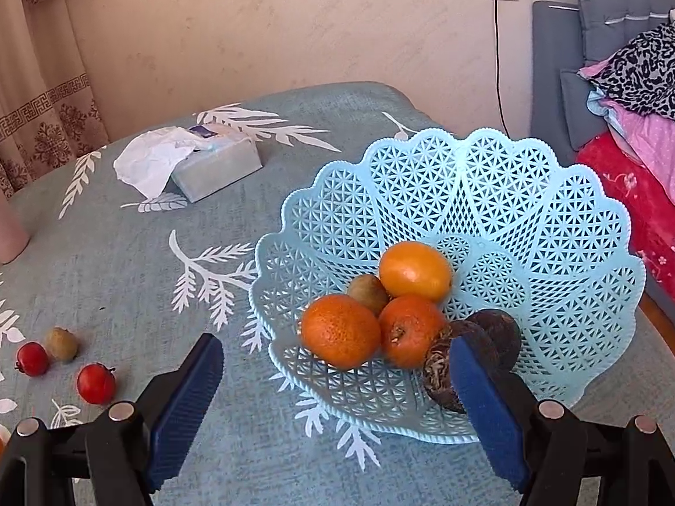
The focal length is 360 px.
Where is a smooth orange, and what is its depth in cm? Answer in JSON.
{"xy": [412, 267], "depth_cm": 19.4}
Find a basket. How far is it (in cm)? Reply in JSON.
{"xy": [532, 235], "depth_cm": 21.5}
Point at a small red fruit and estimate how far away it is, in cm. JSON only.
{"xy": [96, 380], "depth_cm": 18.3}
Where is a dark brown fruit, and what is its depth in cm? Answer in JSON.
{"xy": [435, 374], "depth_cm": 14.1}
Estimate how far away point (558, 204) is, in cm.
20.2
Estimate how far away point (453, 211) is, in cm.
25.5
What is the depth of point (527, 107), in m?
1.350
